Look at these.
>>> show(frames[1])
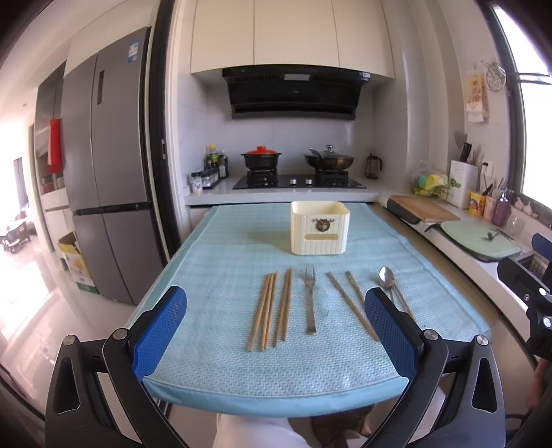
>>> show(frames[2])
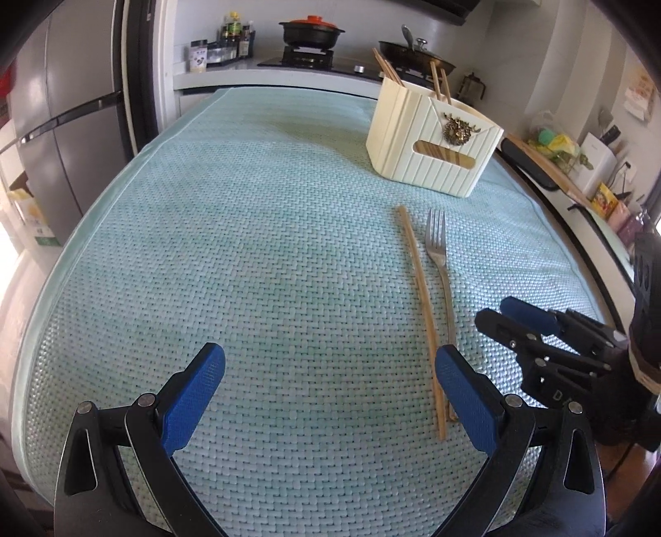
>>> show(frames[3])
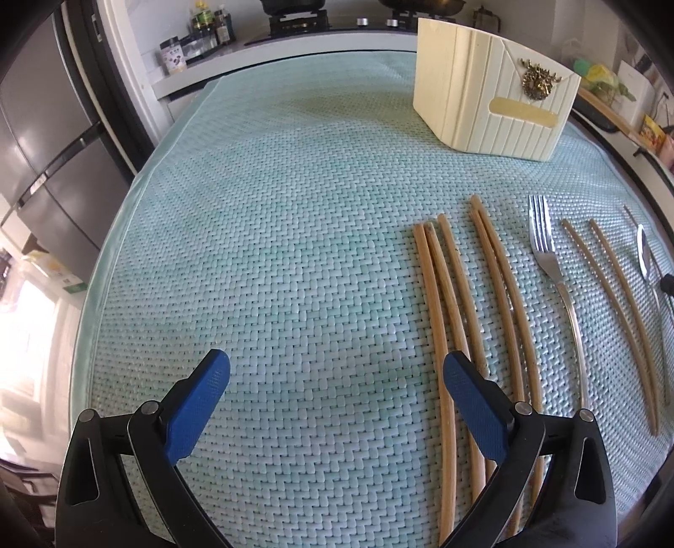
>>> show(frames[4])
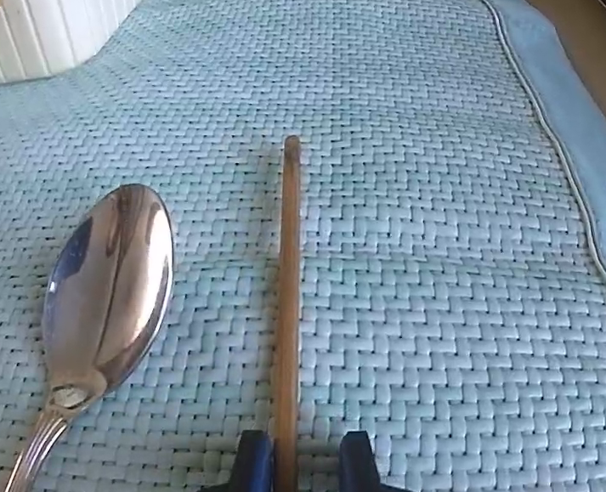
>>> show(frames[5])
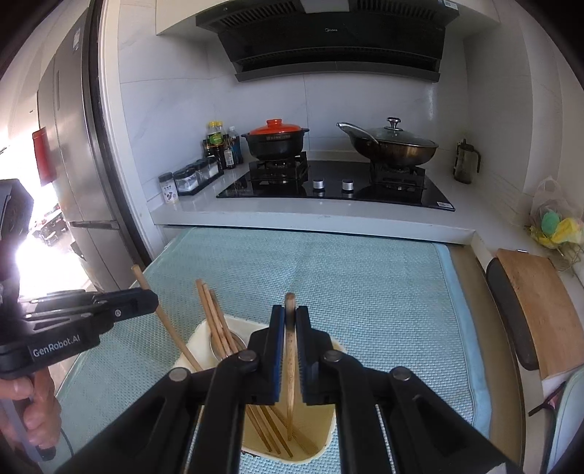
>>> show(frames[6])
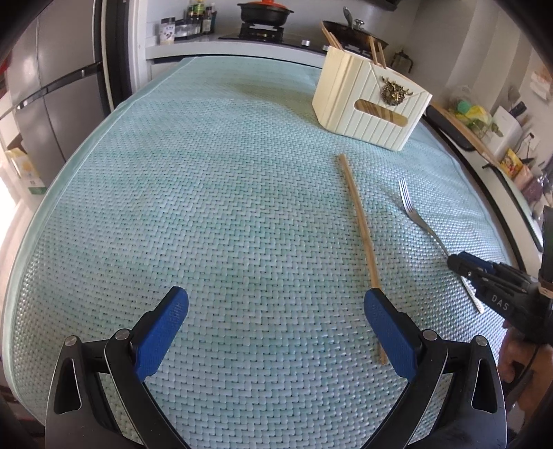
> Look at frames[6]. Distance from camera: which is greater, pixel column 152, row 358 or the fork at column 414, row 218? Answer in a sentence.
Of the pair pixel column 152, row 358 and the fork at column 414, row 218, the one farther out is the fork at column 414, row 218.
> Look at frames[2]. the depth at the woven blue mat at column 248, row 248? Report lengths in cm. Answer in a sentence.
The range from the camera to the woven blue mat at column 248, row 248 is 20.4 centimeters.
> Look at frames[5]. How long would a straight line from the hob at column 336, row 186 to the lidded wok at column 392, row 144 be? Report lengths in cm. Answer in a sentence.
The hob at column 336, row 186 and the lidded wok at column 392, row 144 are 22.5 centimeters apart.
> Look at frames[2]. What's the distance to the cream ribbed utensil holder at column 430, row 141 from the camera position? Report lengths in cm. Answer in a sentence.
Looking through the camera, the cream ribbed utensil holder at column 430, row 141 is about 26.3 centimeters away.
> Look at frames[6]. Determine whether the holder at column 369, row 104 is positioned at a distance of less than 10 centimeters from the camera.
No.
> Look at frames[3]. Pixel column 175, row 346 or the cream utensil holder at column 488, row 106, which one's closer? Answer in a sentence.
The cream utensil holder at column 488, row 106 and pixel column 175, row 346 differ in depth, and the closer of them is pixel column 175, row 346.
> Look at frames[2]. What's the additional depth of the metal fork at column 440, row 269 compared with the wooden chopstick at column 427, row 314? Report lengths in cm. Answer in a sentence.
Compared with the wooden chopstick at column 427, row 314, the metal fork at column 440, row 269 is farther from the lens by 3.4 centimeters.
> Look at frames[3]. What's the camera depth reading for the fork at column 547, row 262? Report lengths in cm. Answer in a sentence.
The camera depth at the fork at column 547, row 262 is 14.2 centimeters.
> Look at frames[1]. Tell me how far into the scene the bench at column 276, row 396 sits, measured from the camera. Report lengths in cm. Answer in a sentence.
Measured from the camera, the bench at column 276, row 396 is 23.9 centimeters away.
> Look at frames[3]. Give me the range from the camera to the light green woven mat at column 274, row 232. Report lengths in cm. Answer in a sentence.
The camera sees the light green woven mat at column 274, row 232 at a depth of 17.4 centimeters.
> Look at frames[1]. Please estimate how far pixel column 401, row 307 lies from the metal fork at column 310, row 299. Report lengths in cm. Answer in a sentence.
The distance of pixel column 401, row 307 from the metal fork at column 310, row 299 is about 20.5 centimeters.
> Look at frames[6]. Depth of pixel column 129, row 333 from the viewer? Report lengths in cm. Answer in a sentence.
In camera coordinates, pixel column 129, row 333 has a depth of 6.3 centimeters.
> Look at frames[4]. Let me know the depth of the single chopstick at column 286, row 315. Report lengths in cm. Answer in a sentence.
From where the picture was taken, the single chopstick at column 286, row 315 is about 14.8 centimeters away.
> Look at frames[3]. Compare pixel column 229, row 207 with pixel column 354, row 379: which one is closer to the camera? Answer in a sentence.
Of pixel column 229, row 207 and pixel column 354, row 379, the lower depth value goes to pixel column 354, row 379.
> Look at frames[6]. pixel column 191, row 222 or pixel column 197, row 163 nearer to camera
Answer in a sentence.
Comparing how far pixel column 191, row 222 and pixel column 197, row 163 are from the camera, the nearer is pixel column 191, row 222.
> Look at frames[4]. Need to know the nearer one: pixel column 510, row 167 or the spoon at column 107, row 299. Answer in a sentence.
Of pixel column 510, row 167 and the spoon at column 107, row 299, the shallower in depth is the spoon at column 107, row 299.
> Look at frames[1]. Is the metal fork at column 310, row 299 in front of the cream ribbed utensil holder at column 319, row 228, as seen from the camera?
Yes.
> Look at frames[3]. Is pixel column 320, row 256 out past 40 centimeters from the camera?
No.
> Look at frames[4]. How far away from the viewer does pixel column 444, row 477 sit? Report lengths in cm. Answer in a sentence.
From where the picture was taken, pixel column 444, row 477 is about 11.8 centimeters away.
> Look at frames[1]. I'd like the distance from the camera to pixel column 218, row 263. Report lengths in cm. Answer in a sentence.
Relative to the camera, pixel column 218, row 263 sits at a depth of 57.1 centimeters.
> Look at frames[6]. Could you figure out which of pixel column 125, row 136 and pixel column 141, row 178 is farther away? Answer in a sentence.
Of pixel column 125, row 136 and pixel column 141, row 178, the more distant from the viewpoint is pixel column 125, row 136.
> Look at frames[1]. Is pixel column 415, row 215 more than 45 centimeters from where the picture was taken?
Yes.
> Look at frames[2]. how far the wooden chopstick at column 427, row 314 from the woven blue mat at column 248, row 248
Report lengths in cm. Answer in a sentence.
The vector from the wooden chopstick at column 427, row 314 to the woven blue mat at column 248, row 248 has a length of 15.5 centimeters.
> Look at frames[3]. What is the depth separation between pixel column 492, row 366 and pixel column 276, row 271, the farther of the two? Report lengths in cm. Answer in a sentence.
Subtracting the depth of pixel column 492, row 366 from that of pixel column 276, row 271 gives 4.0 centimeters.
